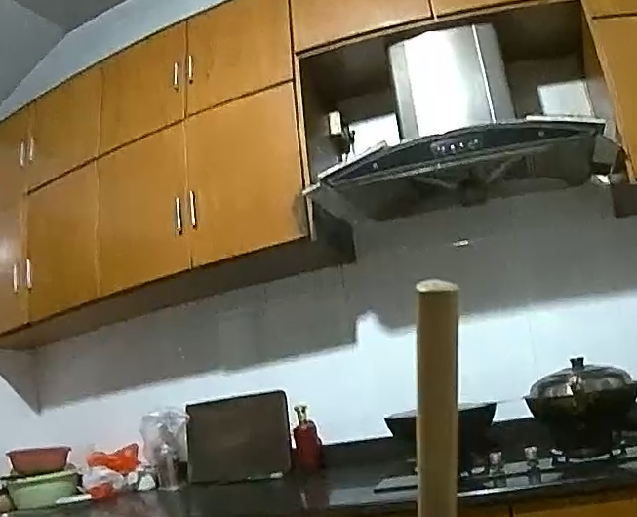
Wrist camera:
Q: How far away does pixel (246,391) sit from the point where this was shot? Tell me briefly.
A: Pixel (246,391) is at a depth of 2.17 m.
Q: What's the range from the camera to pixel (516,35)? Tell me briefly.
A: From the viewpoint of this photo, pixel (516,35) is 1.84 m away.
Q: Say the depth of pixel (182,152). Tell me briefly.
A: In camera coordinates, pixel (182,152) has a depth of 2.01 m.
Q: Of pixel (376,245) and pixel (415,19), which one is farther from the camera? Tell me briefly.
A: Of pixel (415,19) and pixel (376,245), the one farther from the camera is pixel (376,245).
Q: Depth of pixel (152,333) from the viewer? Tell me briefly.
A: In this image, the depth of pixel (152,333) is roughly 2.39 m.
Q: What is the Euclidean distance between pixel (615,294) and pixel (182,152)? Tell me briefly.
A: A string stretched from pixel (615,294) to pixel (182,152) would measure 1.50 m.
